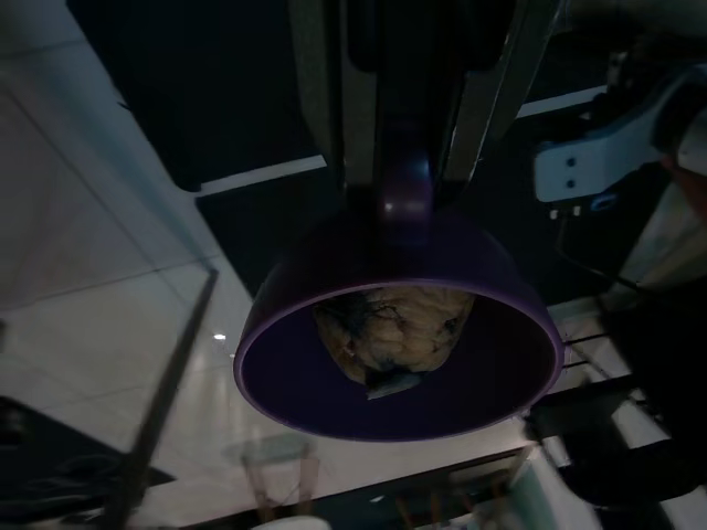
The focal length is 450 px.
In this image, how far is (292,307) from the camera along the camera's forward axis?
0.301 feet

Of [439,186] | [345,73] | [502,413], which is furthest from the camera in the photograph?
[502,413]

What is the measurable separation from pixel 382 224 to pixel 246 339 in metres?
0.046

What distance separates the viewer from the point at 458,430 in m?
0.150

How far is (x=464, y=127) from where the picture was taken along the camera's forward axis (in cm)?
6.7

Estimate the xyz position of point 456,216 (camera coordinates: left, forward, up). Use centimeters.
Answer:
(-2.6, 11.3, 1.1)

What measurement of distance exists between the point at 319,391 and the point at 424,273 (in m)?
0.085

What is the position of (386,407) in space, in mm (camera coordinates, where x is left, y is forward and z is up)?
(-11, 156, -52)

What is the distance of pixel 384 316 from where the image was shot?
125 mm

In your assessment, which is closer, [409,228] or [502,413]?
[409,228]

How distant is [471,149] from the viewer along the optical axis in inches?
2.79

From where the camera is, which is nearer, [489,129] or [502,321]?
[489,129]

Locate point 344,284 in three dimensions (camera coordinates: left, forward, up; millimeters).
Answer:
(2, 86, -5)

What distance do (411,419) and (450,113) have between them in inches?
4.59

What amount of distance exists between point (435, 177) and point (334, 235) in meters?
0.031

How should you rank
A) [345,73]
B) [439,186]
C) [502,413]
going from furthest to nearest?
1. [502,413]
2. [439,186]
3. [345,73]

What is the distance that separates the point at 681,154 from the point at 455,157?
0.283m

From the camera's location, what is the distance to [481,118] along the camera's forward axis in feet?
0.216

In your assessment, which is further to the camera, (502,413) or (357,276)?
(502,413)

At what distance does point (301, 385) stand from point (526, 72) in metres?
0.118

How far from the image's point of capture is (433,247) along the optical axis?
0.298 feet

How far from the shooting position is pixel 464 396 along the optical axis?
153 mm

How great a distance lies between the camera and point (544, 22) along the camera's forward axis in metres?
0.059
